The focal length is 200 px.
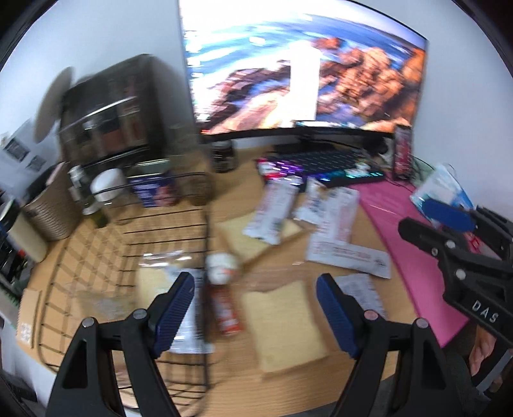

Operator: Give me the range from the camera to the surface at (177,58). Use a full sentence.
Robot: Looking through the camera, the surface at (177,58) is about 33.6 cm away.
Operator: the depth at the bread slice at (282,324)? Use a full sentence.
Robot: As far as I can tell, the bread slice at (282,324) is 20.9 cm from the camera.
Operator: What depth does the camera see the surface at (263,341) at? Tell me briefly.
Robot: The depth of the surface at (263,341) is 19.7 cm.
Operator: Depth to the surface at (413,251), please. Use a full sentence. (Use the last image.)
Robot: The estimated depth of the surface at (413,251) from the camera is 27.7 cm.
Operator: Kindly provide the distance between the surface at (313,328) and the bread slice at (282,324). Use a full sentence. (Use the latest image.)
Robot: From the surface at (313,328) to the bread slice at (282,324) it is 3.8 cm.
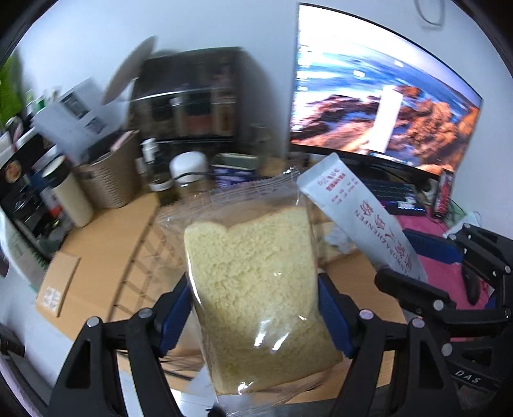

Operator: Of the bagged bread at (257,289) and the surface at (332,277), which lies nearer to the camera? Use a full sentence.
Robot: In the depth comparison of the bagged bread at (257,289) and the surface at (332,277), the closer one is the bagged bread at (257,289).
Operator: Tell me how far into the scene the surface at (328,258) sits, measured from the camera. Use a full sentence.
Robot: As far as I can tell, the surface at (328,258) is 31.6 cm from the camera.
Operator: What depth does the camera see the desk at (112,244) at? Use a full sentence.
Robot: The desk at (112,244) has a depth from the camera of 33.7 cm.
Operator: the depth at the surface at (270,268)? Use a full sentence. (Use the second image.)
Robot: From where the picture was taken, the surface at (270,268) is about 10.7 cm away.
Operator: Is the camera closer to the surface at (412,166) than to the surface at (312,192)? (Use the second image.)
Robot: No.
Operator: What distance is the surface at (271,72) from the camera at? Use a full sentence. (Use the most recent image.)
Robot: The surface at (271,72) lies at roughly 40.6 cm from the camera.
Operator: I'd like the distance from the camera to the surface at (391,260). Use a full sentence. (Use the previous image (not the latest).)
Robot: The distance from the camera to the surface at (391,260) is 27.3 cm.
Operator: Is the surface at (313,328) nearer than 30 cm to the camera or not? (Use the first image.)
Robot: Yes.
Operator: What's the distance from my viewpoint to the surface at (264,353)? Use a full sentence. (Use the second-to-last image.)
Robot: The estimated depth of the surface at (264,353) from the camera is 18.6 cm.
